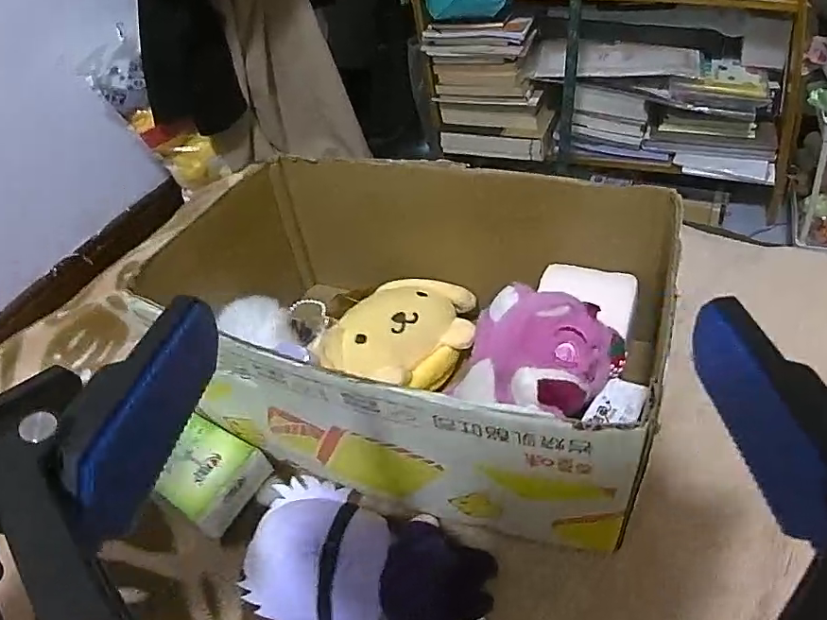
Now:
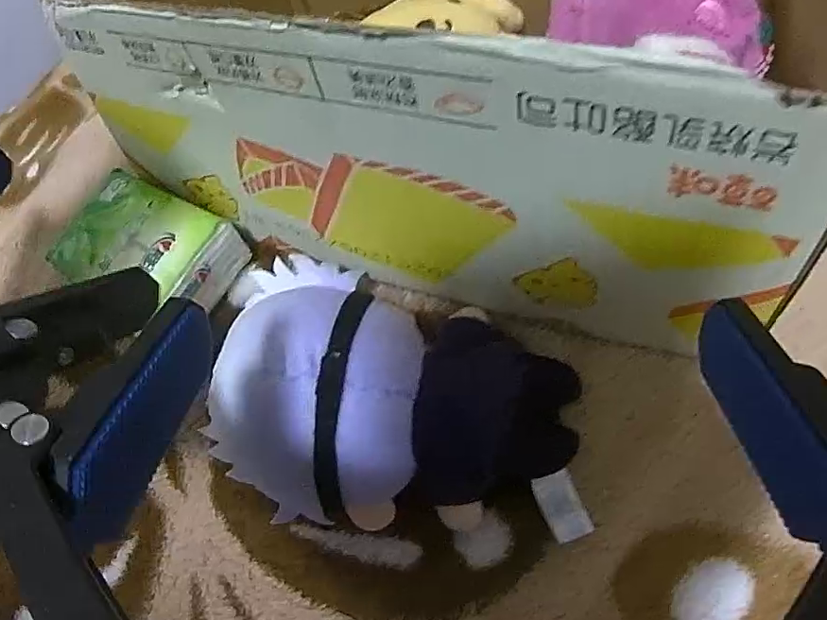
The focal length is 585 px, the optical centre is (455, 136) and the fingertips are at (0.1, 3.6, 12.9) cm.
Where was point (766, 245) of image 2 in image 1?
[598, 491]
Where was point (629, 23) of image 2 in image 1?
[514, 358]
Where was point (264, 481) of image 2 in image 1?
[280, 617]
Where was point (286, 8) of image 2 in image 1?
[297, 277]
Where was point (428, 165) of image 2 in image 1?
[388, 439]
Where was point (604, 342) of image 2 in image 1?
[515, 539]
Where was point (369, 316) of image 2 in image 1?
[354, 519]
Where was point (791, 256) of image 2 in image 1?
[615, 496]
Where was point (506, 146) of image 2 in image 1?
[431, 436]
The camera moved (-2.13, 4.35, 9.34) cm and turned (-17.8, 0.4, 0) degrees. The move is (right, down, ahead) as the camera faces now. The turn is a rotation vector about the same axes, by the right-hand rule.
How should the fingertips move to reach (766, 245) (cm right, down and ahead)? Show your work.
Same point in image 1: (598, 491)
Lens distortion: large, but it has little effect on this depth
Corrected for the turn = (598, 491) rotated by (17.8, -0.4, 0) degrees = (577, 276)
Disparity in x = 577 - 766 = -189 px
Pixels from centre = 577 - 455 = 122 px
Depth = (focal length · move right - pixels from centre · move ahead) / disparity = (585 · (-2.13) - 122 · 9.34) / (-189) = (-1246.05 - 1139.48) / (-189) = -2385.53 / (-189) = 12.6 cm
Right of the camera ≈ 7.6 cm
Down from the camera ≈ 2.7 cm
From the fingertips = (right, down, depth) - fingertips = (7.6, 2.7, 12.6) - (0.1, 3.6, 12.9) = (7.5, -0.9, -0.3) cm
Would the fingertips close on that exact spot? no
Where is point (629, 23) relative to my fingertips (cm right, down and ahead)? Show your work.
Same point in image 1: (514, 358)
Lens distortion: too large to triangulate
Depth ≈ 13.9 cm
Right of the camera ≈ 4.3 cm
Down from the camera ≈ -2.8 cm
From the fingertips = (right, down, depth) - fingertips = (4.3, -2.8, 13.9) - (0.1, 3.6, 12.9) = (4.2, -6.4, 1.0) cm
Would the fingertips close on that exact spot? no
